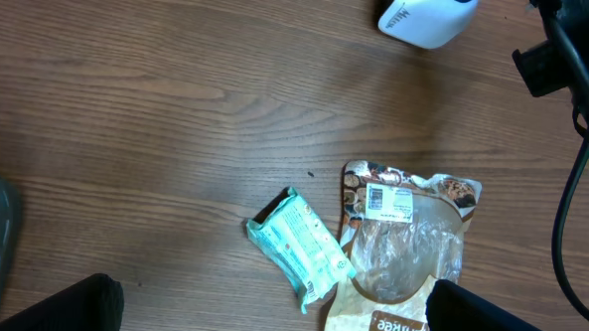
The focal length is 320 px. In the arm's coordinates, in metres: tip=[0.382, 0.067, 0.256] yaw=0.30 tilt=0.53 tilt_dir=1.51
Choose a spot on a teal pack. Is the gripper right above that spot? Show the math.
Teal pack: at (294, 239)
Spot straight below the gripper: (222, 219)
Gap right in the picture ≈ 0.073 m
Gap up in the picture ≈ -0.018 m
Picture right, in the arm's axes = (cos(yaw), sin(yaw)) = (cos(0.30), sin(0.30)) = (0.955, 0.296)
Picture up, in the arm's axes = (-sin(yaw), cos(yaw)) = (-0.296, 0.955)
Move = gap right × picture right + gap up × picture up = 0.073 × (0.955, 0.296) + (-0.018) × (-0.296, 0.955) = (0.075, 0.004) m
Goal = tip + move = (0.382, 0.067) + (0.075, 0.004) = (0.457, 0.071) m
Length of the move = √(0.075² + 0.004²) = 0.075 m
Lined up (within 0.02 m)? 0.075 ≥ 0.02, so no
